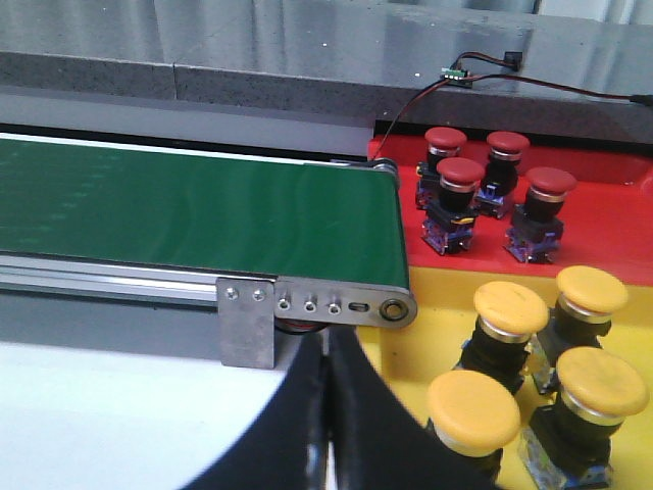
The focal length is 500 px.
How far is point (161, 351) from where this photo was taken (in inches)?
12.79

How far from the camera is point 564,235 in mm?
473

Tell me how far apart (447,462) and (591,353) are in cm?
20.8

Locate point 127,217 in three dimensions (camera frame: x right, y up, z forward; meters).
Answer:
(-0.126, 0.010, 0.325)

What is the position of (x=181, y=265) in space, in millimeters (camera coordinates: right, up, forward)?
(-81, -18, 286)

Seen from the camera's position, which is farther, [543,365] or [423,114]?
[423,114]

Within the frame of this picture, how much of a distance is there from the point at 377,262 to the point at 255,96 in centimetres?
31.1

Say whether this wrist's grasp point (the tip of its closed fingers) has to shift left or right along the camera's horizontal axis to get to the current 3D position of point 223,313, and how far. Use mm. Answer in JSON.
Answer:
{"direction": "left", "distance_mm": 61}

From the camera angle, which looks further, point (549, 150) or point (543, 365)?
point (549, 150)

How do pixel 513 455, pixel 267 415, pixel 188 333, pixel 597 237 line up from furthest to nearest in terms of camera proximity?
pixel 597 237 → pixel 188 333 → pixel 513 455 → pixel 267 415

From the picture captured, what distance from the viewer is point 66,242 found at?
0.975 feet

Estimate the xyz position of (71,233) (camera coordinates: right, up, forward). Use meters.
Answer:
(-0.152, 0.000, 0.306)

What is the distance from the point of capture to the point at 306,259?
299 millimetres

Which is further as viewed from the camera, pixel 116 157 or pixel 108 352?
pixel 116 157

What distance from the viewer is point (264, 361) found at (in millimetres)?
315

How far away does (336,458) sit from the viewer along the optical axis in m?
0.091

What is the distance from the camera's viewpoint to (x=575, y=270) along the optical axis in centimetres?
29.4

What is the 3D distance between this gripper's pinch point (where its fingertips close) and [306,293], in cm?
16.8

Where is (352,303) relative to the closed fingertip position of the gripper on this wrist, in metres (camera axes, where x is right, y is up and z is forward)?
(0.014, -0.008, 0.172)

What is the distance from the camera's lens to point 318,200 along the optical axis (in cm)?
36.2

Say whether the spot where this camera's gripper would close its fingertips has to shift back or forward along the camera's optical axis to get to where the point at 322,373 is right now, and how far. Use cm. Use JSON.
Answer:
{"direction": "back", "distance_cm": 2.5}

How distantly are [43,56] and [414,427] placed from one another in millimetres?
598

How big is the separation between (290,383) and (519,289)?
0.721ft

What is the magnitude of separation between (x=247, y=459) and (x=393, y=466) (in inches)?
0.75

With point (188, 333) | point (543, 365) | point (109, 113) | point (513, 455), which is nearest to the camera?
point (513, 455)

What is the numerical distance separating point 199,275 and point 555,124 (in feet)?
1.393

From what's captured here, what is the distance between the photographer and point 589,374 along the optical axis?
22.8cm
